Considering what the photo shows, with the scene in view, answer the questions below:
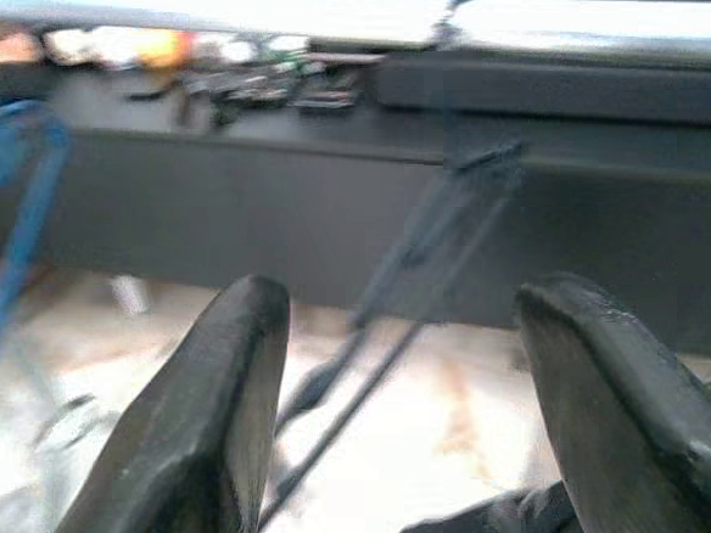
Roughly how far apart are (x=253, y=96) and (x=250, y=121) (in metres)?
0.079

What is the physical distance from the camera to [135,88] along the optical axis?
936 millimetres

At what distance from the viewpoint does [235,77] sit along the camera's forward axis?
96.3 centimetres

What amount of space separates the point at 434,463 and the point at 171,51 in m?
0.989

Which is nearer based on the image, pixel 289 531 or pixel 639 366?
pixel 639 366

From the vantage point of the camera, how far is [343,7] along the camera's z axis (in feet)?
0.905

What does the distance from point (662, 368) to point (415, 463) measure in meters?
0.941

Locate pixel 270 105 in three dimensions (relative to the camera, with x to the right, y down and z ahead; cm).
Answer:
(-14.9, -28.5, 87.8)

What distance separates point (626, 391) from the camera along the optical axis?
0.206ft

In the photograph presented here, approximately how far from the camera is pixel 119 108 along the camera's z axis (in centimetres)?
86.4

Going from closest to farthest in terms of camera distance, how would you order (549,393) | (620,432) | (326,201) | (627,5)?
(620,432) → (549,393) → (627,5) → (326,201)

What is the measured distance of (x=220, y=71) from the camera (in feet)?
3.341

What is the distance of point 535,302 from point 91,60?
1.271 meters

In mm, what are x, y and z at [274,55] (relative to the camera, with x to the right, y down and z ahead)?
(-172, -449, 1055)

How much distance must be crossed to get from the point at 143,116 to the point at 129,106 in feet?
0.165

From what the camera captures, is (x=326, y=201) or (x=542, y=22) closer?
(x=542, y=22)

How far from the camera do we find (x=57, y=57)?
109.6cm

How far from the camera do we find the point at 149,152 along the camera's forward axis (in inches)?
33.95

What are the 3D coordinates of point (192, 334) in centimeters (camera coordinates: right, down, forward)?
(-2.4, 1.0, 7.3)

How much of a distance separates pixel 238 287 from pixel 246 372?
2.4 cm

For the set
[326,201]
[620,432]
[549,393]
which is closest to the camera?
[620,432]

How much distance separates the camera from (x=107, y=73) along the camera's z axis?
100.7 cm

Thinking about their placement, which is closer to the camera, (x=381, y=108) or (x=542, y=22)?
(x=542, y=22)
